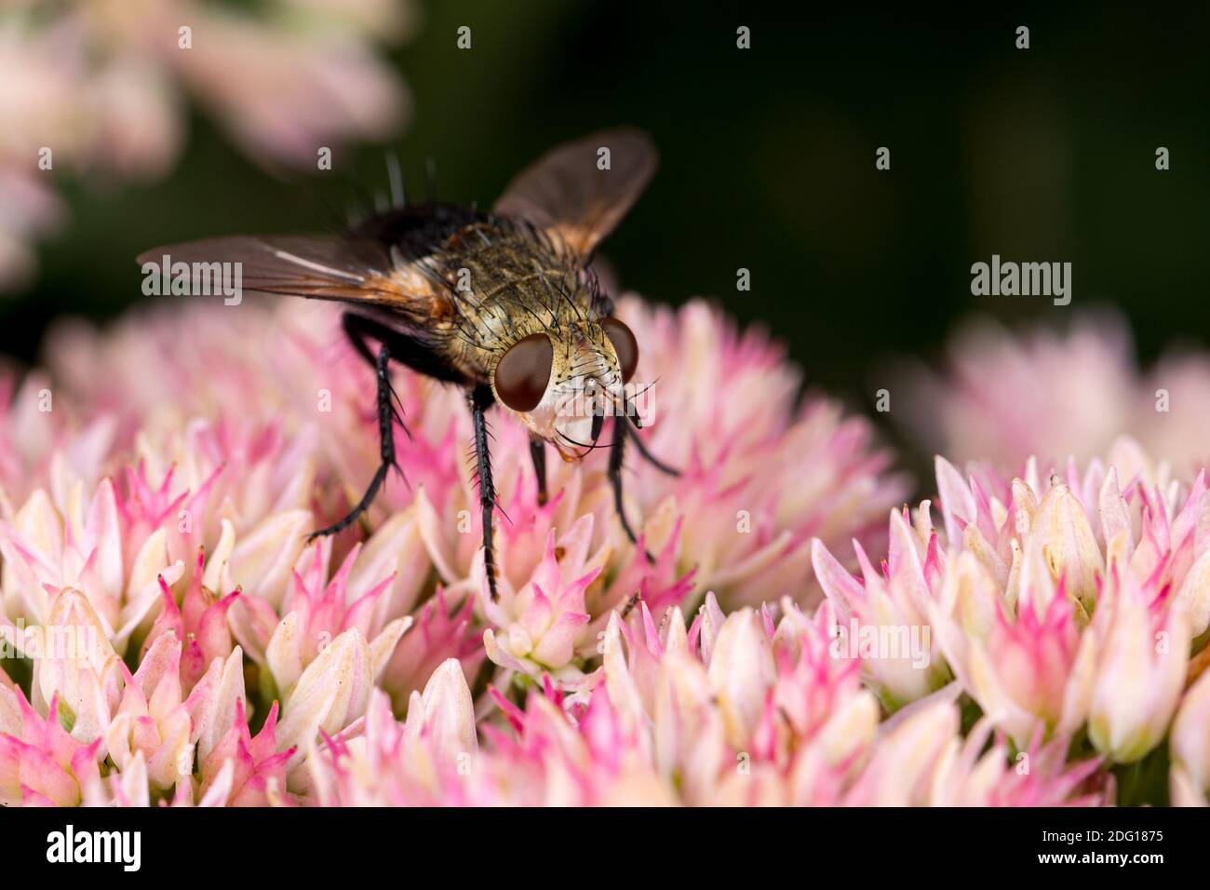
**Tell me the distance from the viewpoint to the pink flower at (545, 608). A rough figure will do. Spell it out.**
Five centimetres.

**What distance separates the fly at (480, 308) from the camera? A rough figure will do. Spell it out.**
Five centimetres.

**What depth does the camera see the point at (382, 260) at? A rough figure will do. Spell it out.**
Six centimetres.

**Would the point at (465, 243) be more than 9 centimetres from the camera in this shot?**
No.

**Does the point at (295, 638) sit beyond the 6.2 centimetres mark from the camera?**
No.

